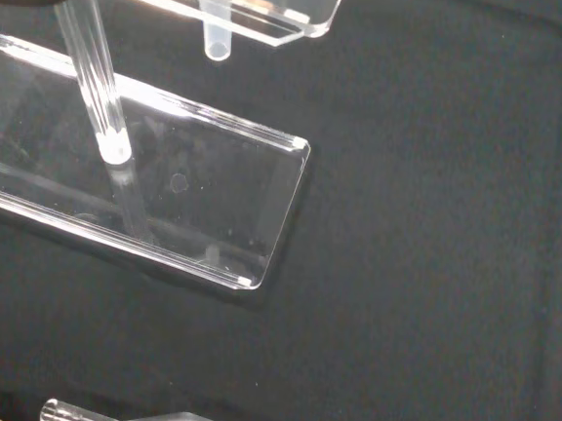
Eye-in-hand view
distance camera the surface at (320,210)
Report lengths in millimeters. No need to be exact. Number only. Answer: 331
distance camera the surface at (414,210)
Report lengths in millimeters. No need to be exact. Number only. Answer: 338
distance camera the surface at (260,167)
Report lengths in millimeters. No need to be exact. Number only. Answer: 337
distance camera the surface at (415,90)
Report lengths in millimeters. No need to be exact. Number only. Answer: 375
distance camera the surface at (500,96)
Report lengths in millimeters. No need to be exact. Number only. Answer: 380
distance camera the surface at (396,39)
Report lengths in millimeters. No need to be exact. Number only. Answer: 391
How far does the surface at (482,50) lie from the point of view of this shot? Report lengths in millimeters. No need to be exact. Number only. Answer: 395
